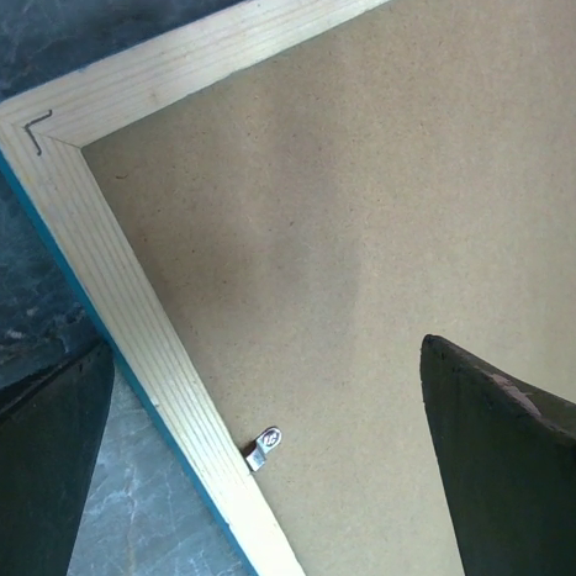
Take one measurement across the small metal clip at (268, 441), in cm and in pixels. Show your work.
Physical size ≈ 1.6 cm
Opposite edges: (248, 462), (280, 430)
Size in pixels = sqrt((280 - 248)^2 + (462 - 430)^2) = 45 px
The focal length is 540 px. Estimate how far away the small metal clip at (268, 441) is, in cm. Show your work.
Distance from the camera = focal length * physical size / size in pixels = 540 * 1.6 / 45 = 19.2 cm
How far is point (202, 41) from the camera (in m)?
0.141
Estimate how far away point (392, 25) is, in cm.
17.7
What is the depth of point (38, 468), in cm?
10.0
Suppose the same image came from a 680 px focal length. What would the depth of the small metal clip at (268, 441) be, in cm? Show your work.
Distance from the camera = focal length * physical size / size in pixels = 680 * 1.6 / 45 = 24.2 cm
